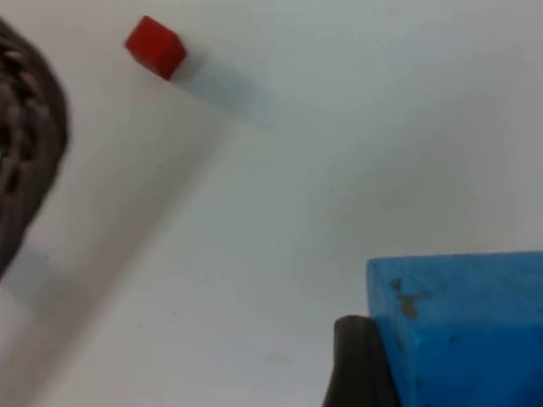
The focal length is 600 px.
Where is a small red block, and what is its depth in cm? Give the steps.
Location: (153, 43)
Edges: (144, 65), (168, 30)
Apparent size = √((168 - 144)² + (65 - 30)²) = 42 px
True size ≈ 2.9 cm
Depth = focal length · true size / apparent size = 600 · 2.9 / 42 = 41.4 cm
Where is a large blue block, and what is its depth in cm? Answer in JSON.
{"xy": [486, 333], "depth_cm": 7.9}
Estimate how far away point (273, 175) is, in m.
0.413
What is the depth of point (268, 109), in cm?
42.7
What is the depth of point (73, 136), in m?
0.433
